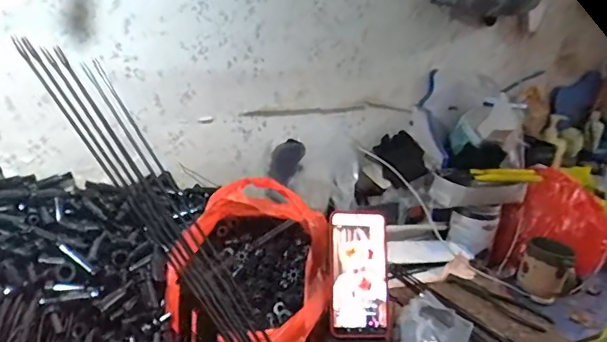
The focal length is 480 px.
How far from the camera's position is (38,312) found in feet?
1.808

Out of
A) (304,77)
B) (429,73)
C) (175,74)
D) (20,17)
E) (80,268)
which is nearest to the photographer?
(80,268)

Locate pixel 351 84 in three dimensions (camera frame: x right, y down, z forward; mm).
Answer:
(97, -176, 968)

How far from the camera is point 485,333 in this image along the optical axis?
2.358 ft

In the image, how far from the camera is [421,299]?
2.251ft

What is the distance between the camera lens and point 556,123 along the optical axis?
3.800 feet

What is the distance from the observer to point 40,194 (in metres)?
0.755

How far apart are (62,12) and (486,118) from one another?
2.678 ft

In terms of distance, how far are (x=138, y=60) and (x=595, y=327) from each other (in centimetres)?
93.3

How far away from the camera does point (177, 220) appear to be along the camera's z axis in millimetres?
792

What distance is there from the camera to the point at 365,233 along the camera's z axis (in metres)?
0.643

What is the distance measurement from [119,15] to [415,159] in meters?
0.591

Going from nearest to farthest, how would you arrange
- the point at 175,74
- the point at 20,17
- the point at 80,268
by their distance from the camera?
1. the point at 80,268
2. the point at 20,17
3. the point at 175,74

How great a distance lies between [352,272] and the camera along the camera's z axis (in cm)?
62.7

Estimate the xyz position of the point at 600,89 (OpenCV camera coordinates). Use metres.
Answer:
(0.767, -0.211, 1.229)

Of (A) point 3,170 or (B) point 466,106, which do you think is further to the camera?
(B) point 466,106

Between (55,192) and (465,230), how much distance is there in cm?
75.2

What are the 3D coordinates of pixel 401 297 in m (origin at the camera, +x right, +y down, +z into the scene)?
(0.170, 0.220, 0.826)

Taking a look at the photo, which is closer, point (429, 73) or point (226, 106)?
point (226, 106)

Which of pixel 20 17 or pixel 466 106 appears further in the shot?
pixel 466 106

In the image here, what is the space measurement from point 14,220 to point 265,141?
1.466 feet

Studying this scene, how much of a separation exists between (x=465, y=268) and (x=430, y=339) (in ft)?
1.046

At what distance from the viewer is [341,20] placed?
89.0cm
